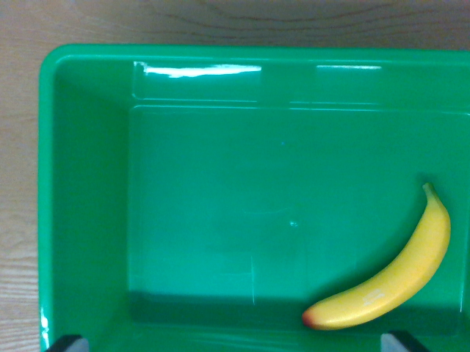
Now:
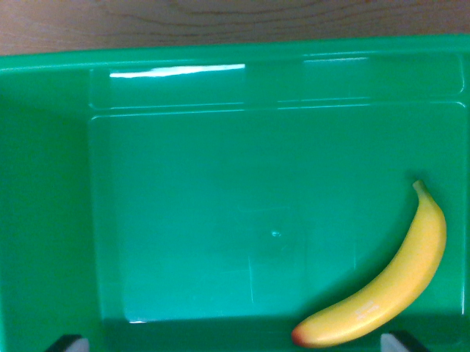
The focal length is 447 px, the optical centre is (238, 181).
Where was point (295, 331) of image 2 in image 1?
[306, 313]
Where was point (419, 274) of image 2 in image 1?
[424, 267]
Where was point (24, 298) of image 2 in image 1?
[70, 260]
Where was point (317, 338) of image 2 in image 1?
[326, 320]
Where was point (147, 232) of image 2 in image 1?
[175, 215]
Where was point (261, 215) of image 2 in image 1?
[281, 206]
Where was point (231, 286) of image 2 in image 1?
[249, 269]
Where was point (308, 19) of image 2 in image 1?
[336, 29]
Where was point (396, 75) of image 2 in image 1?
[415, 84]
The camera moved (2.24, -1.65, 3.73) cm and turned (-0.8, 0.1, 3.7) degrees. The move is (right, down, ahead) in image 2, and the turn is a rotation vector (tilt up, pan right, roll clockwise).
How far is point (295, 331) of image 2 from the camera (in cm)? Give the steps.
Match in image 1: (306, 313)
Lens distortion: small
Without the rotation = (306, 313) rotated by (0.8, -0.1, -3.7) degrees = (313, 302)
Disparity in y = 302 − 331 = -29 px
Pixels from centre = 302 − 181 = 121 px
Depth = (focal length × move down − pixels from centre × move ahead) ÷ disparity = (447 × (-1.65) − 121 × 3.73) ÷ (-29) = (-737.55 − 451.33) ÷ (-29) = -1188.88 ÷ (-29) = 41.0 cm
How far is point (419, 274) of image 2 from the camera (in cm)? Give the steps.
Match in image 1: (424, 267)
Lens distortion: small
Without the rotation = (424, 267) rotated by (0.8, -0.1, -3.7) degrees = (428, 248)
Disparity in y = 248 − 274 = -26 px
Pixels from centre = 248 − 181 = 67 px
Depth = (focal length × move down − pixels from centre × move ahead) ÷ disparity = (447 × (-1.65) − 67 × 3.73) ÷ (-26) = (-737.55 − 249.91) ÷ (-26) = -987.46 ÷ (-26) = 38.0 cm
